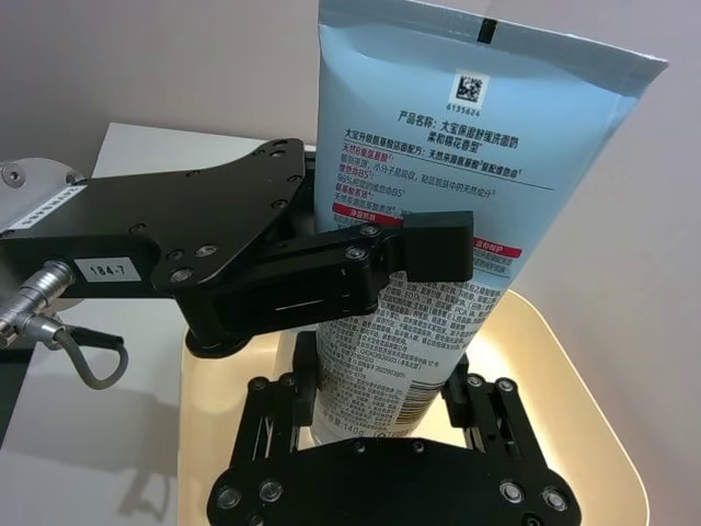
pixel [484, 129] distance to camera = 0.10 metres
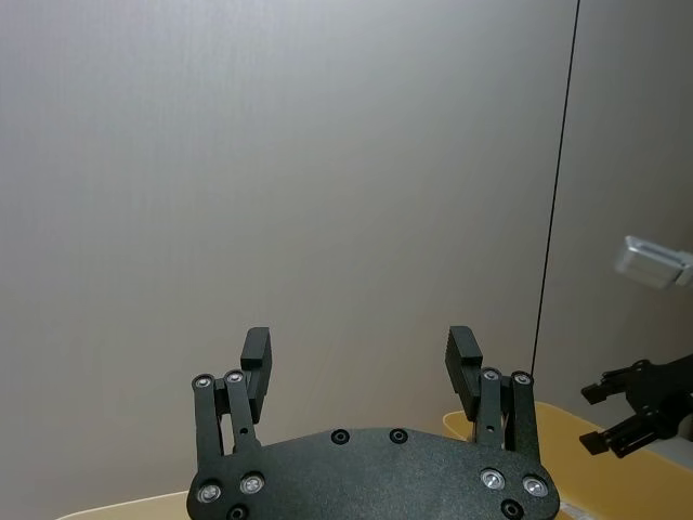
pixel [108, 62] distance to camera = 0.37 metres
